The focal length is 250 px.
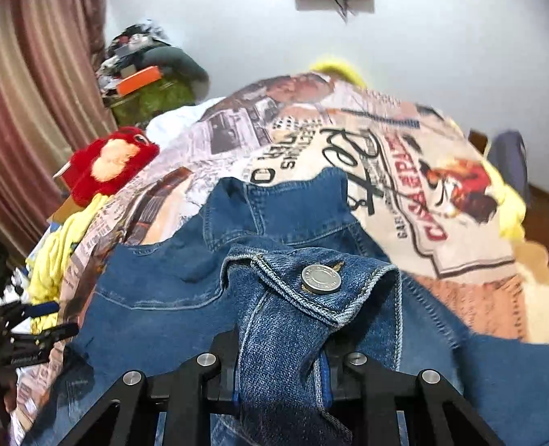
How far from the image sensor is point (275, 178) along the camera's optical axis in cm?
36.0

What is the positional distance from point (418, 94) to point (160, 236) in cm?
142.5

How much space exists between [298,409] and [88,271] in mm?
483

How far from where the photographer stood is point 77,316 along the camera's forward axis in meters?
0.360

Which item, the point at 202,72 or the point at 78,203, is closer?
the point at 78,203

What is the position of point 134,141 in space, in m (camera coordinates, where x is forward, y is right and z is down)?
(0.629, -0.411, -0.250)

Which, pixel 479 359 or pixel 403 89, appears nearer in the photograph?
pixel 479 359

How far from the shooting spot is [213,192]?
0.320m

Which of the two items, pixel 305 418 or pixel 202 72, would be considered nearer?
pixel 305 418

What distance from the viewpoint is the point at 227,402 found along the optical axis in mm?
61

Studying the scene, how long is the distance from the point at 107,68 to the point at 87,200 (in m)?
1.557

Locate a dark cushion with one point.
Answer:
(509, 158)

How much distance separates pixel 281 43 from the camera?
1206 mm

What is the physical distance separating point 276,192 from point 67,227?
0.455m

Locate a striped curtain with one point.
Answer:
(13, 133)

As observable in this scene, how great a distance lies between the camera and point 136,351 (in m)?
0.209

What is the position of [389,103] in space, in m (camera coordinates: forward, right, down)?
(0.597, 0.322, -0.348)

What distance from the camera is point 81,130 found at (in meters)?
1.308

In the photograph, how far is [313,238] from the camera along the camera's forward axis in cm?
24.8
